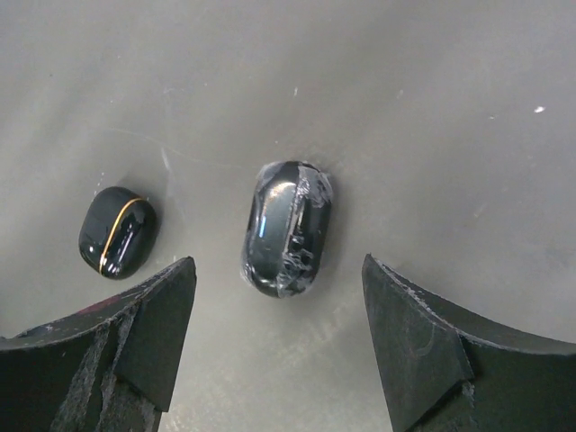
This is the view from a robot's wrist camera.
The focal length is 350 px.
Given the point at x=132, y=247 and the point at x=416, y=247, the farther one from the lens is the point at x=132, y=247.
The estimated depth of the point at x=494, y=58 from the camera is 154 mm.
The camera sees the point at x=3, y=278 at a depth of 271 mm.
Relative to the camera, the point at x=76, y=231 is deeper than the point at x=371, y=376 by 71 mm.
The camera sees the point at x=327, y=340 at a depth of 179 mm.
Measured point to point, the point at x=3, y=278 and the point at x=132, y=247 are 152 mm apart.
Going straight from the point at x=416, y=247 to the point at x=371, y=376 covers 67 mm.
